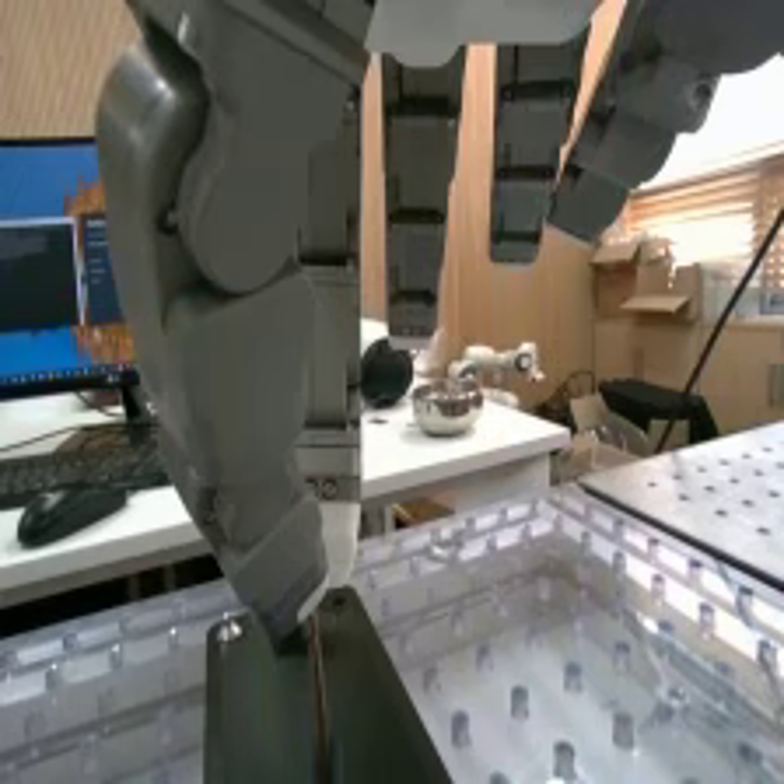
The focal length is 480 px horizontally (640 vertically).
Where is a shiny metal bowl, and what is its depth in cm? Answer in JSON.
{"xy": [449, 407], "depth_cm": 72.8}
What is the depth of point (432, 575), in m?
0.260
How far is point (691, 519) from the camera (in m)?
0.289
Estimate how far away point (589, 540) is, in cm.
27.9
